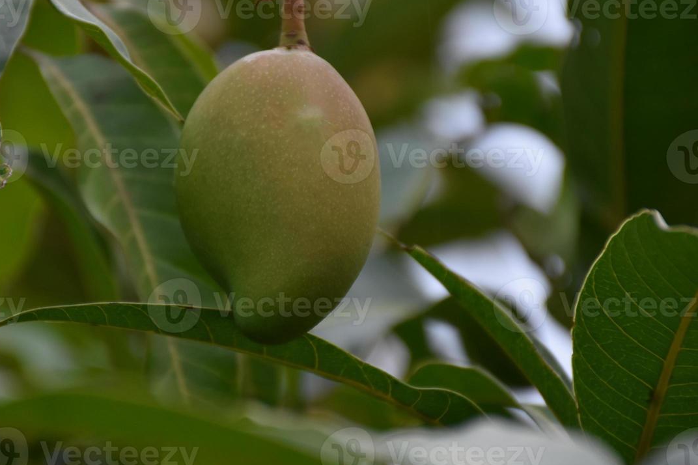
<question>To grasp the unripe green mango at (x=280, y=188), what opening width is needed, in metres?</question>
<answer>0.064 metres</answer>
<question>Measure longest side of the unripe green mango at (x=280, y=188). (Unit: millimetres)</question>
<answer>93 millimetres</answer>
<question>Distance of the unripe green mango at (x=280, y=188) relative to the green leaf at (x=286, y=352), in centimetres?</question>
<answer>8.3 centimetres</answer>
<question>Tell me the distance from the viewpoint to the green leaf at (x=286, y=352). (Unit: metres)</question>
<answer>0.513 metres</answer>
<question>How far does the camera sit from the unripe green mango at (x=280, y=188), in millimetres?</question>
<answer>455 millimetres</answer>
